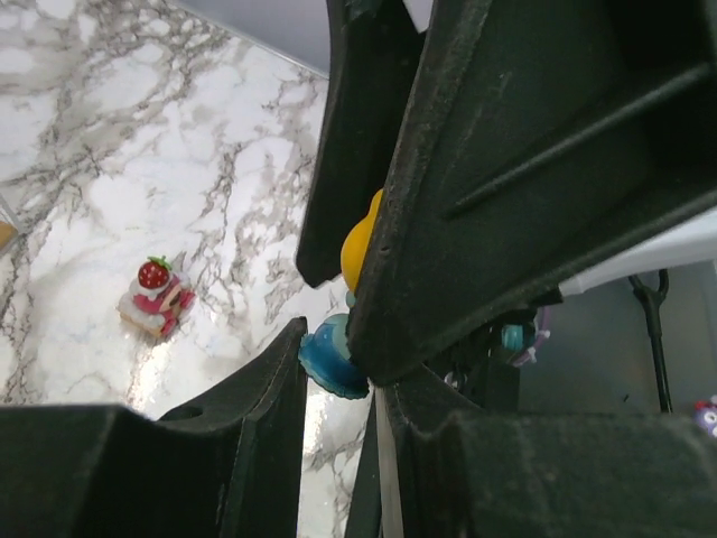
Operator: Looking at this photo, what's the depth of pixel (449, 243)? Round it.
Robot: It's 9 centimeters away.
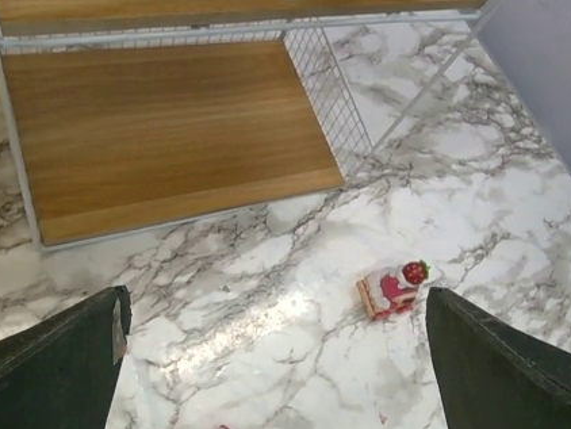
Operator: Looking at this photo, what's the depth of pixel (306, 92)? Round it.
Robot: It's 59 centimeters away.
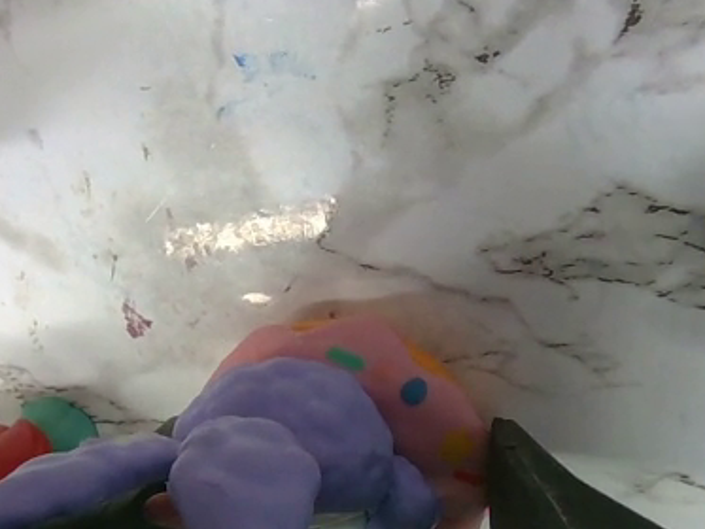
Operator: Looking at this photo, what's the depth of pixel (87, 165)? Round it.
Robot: It's 15 centimeters away.
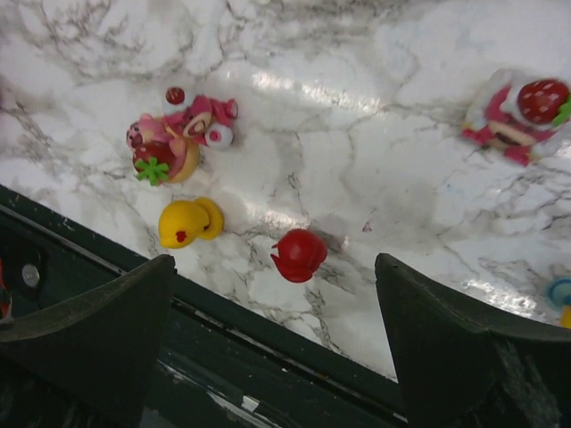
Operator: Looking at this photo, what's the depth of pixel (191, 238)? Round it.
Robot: It's 28 centimeters away.
